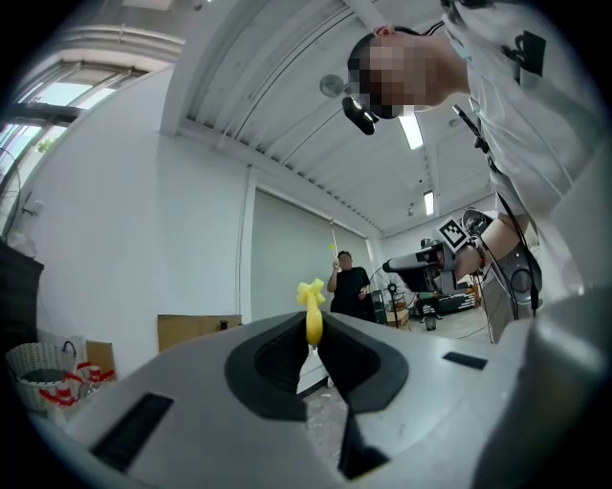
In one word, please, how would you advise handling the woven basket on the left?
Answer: Gently
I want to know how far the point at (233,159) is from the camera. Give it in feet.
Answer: 5.1 feet
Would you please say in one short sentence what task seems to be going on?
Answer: Someone seems to be operating hand-held grippers to handle a small yellow object.
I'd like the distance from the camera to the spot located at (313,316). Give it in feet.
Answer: 0.3 feet
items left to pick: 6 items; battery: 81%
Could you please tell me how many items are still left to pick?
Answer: 6 items
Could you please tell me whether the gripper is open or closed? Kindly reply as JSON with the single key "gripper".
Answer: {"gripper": "closed"}
